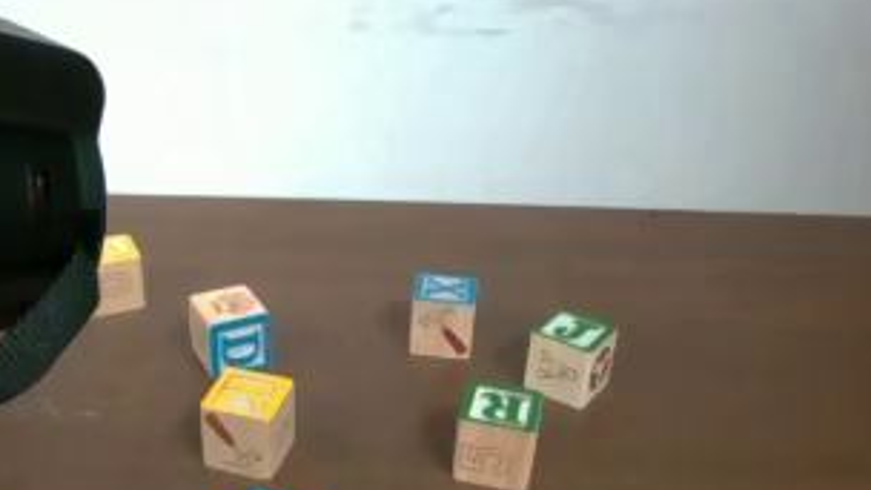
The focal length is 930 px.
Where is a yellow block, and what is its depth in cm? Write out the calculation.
Location: (253, 394)
Edge pixels: (212, 388), (286, 400)
Size in the image = √((286 - 212)² + (400 - 388)²) = 75 px
Physical size ≈ 3.1 cm
Distance = focal length · physical size / size in the image = 930 · 3.1 / 75 = 38.4 cm
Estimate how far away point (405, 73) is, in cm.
61.4
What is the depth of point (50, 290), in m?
0.19
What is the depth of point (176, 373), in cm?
45.9
